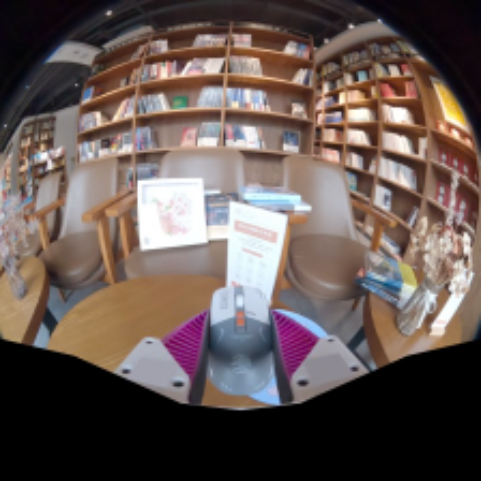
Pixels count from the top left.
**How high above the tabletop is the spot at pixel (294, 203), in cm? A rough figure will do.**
Measured up from the tabletop, the spot at pixel (294, 203) is at 13 centimeters.

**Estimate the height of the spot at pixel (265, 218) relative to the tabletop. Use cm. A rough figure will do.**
The spot at pixel (265, 218) is 20 centimeters above the tabletop.

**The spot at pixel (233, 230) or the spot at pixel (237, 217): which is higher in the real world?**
Of the spot at pixel (233, 230) and the spot at pixel (237, 217), the spot at pixel (237, 217) is higher.

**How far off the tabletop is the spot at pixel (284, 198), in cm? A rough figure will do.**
Measured up from the tabletop, the spot at pixel (284, 198) is at 14 centimeters.

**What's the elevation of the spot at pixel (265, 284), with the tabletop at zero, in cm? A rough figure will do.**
Measured up from the tabletop, the spot at pixel (265, 284) is at 7 centimeters.

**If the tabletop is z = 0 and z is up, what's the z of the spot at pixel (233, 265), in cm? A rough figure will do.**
Relative to the tabletop, the height of the spot at pixel (233, 265) is 9 centimeters.

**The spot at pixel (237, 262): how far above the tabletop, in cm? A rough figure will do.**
Relative to the tabletop, the height of the spot at pixel (237, 262) is 10 centimeters.

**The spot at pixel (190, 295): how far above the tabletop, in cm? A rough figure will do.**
Relative to the tabletop, the height of the spot at pixel (190, 295) is 0 centimeters.

